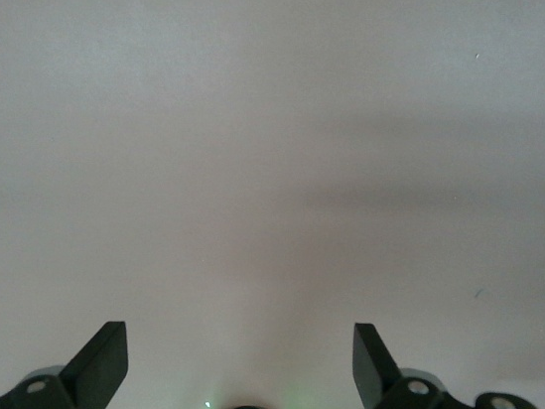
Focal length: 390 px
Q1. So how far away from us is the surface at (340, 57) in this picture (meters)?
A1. approx. 0.533 m

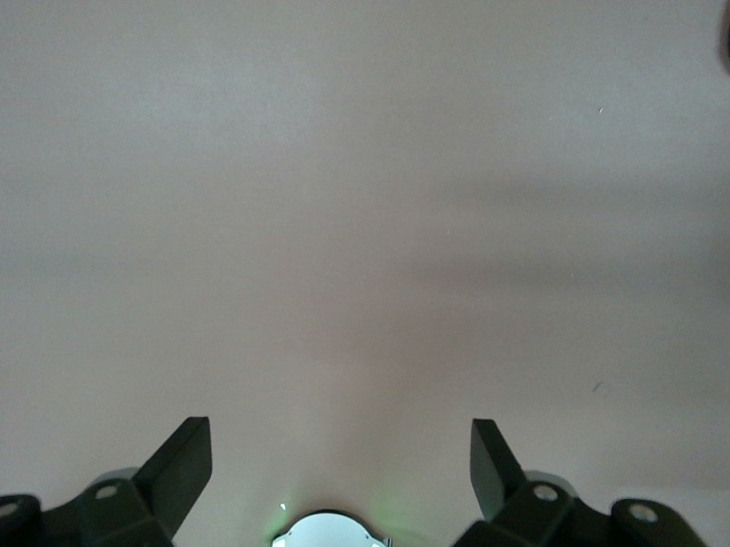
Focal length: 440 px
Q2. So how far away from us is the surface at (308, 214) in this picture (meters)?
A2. approx. 0.566 m

